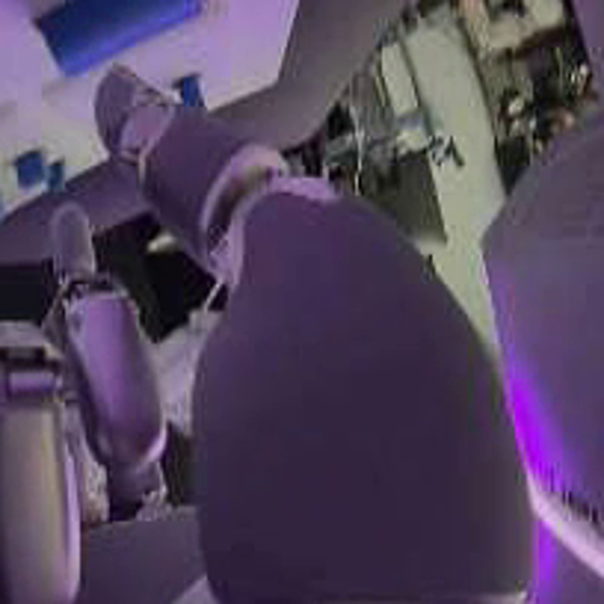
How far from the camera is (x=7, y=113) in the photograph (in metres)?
0.174

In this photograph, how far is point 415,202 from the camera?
1.577 m

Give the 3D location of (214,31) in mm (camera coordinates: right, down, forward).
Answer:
(-47, -134, 219)

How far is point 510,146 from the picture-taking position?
263.6 centimetres

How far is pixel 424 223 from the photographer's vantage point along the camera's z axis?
1.574 m

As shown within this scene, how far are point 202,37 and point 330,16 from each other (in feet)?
0.390

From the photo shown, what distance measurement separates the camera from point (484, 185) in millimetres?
2728

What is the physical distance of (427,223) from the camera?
157.1cm

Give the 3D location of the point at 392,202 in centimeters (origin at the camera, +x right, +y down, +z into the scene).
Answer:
(37.5, -31.4, 161.9)

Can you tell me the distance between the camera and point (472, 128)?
2603 millimetres

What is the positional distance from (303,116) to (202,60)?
338 millimetres

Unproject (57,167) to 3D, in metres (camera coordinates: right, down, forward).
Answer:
(-0.187, -0.087, 0.262)

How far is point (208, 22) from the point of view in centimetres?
20.5

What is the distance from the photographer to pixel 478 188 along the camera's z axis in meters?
2.730

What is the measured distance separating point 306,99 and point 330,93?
0.042 meters
